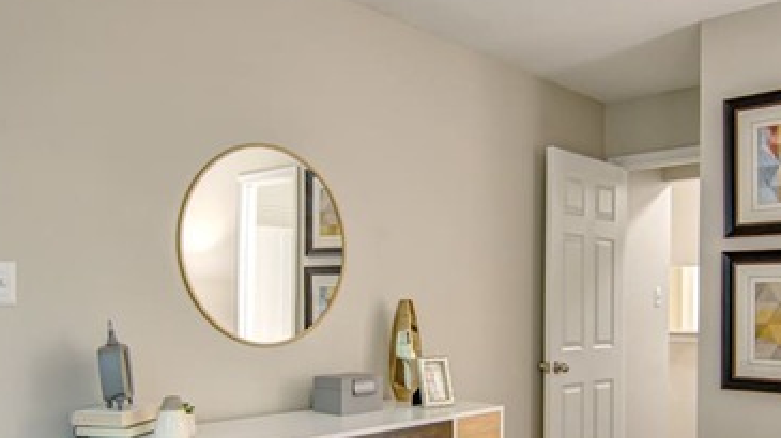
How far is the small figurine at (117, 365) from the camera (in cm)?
206.8
